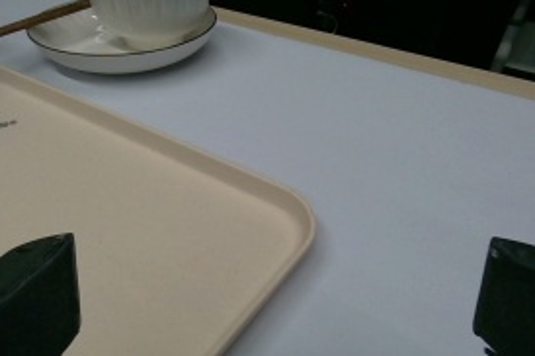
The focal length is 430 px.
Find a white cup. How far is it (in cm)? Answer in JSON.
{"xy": [149, 12], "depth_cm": 36.1}
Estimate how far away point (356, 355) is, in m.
0.187
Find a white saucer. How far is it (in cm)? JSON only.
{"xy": [94, 55], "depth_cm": 34.8}
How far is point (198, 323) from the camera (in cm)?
19.5
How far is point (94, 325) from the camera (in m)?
0.194
